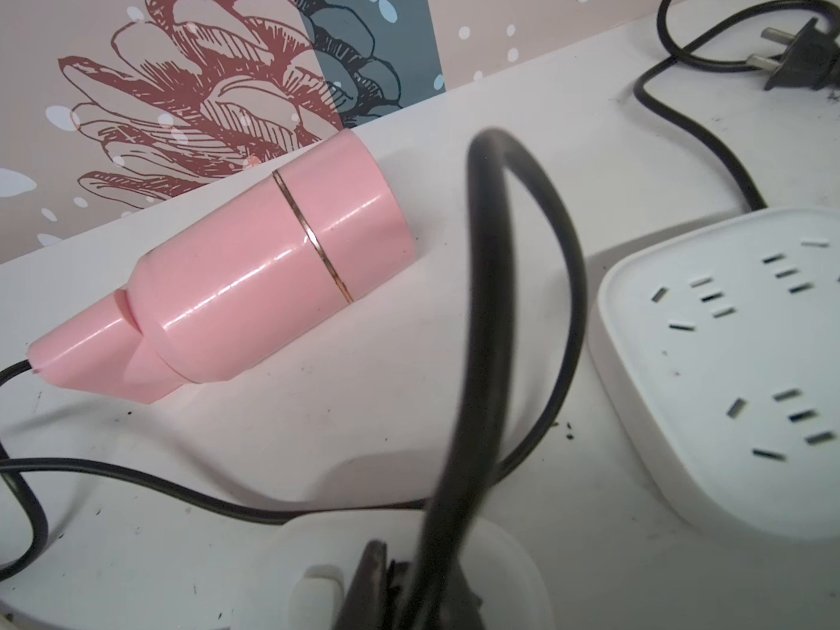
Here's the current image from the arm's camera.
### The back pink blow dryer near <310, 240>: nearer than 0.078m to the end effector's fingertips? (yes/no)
No.

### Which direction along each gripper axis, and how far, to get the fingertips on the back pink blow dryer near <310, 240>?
Left: 0.042m, then up: 0.045m, then forward: 0.102m.

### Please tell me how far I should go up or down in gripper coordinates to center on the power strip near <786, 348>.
Up: 0.028m.

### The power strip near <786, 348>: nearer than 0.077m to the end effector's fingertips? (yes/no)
No.

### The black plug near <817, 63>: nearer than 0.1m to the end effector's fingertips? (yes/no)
No.

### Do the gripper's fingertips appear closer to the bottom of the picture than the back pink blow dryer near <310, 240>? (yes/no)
Yes.

